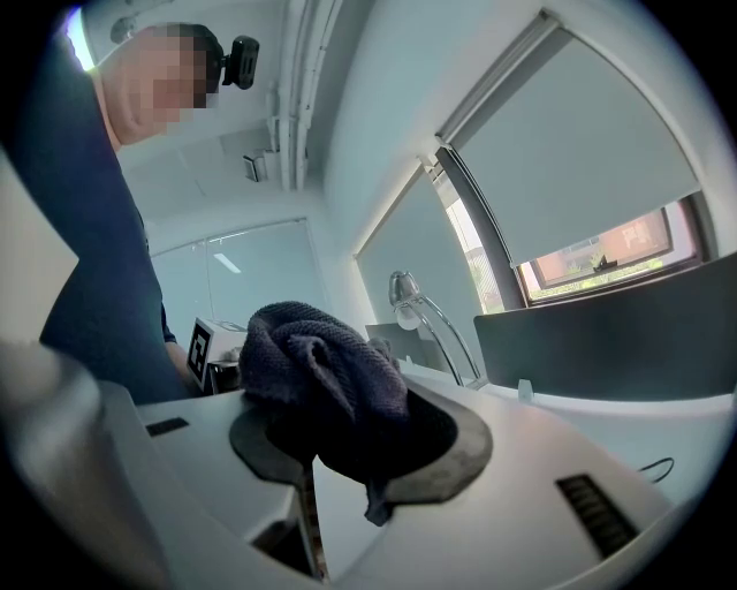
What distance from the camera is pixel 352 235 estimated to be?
1463 mm

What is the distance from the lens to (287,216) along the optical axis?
5.884ft

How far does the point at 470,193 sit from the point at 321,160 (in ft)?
6.027

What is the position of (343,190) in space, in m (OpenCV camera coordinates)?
(-0.212, -0.897, 1.408)

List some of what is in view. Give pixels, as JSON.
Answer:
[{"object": "dark cloth", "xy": [318, 357]}]

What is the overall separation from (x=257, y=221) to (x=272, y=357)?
7.065 ft

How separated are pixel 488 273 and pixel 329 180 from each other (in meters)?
1.776

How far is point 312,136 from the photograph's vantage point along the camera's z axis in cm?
153.2

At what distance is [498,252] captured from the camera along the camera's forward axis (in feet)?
1.972

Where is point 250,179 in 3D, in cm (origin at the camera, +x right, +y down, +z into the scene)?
(-147.3, -141.7, 171.5)

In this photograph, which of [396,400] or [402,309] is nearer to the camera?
[396,400]

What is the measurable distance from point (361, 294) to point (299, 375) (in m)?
1.818

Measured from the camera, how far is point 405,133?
0.599 meters

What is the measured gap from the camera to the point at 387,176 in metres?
0.850

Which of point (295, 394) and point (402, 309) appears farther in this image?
point (402, 309)

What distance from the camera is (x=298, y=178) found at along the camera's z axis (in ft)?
5.637

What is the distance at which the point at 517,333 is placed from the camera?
0.353 m

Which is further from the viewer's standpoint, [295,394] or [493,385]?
[493,385]
